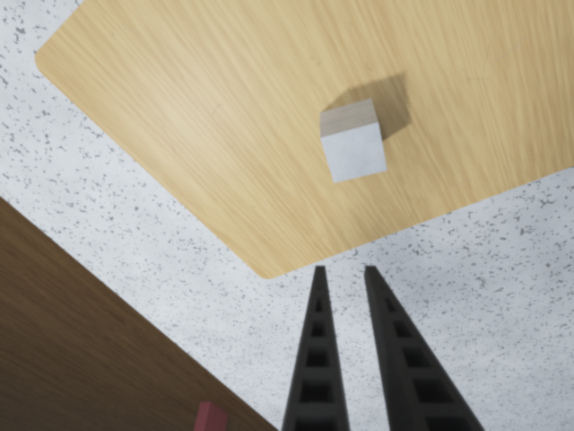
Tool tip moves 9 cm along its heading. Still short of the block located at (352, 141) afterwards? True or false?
True

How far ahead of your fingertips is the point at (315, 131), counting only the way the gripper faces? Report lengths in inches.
6.4 in

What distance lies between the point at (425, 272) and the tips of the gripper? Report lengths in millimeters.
280 mm

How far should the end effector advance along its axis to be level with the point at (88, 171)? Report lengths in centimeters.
17.8 cm

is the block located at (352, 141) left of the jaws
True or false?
False

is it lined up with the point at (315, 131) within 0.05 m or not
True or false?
True

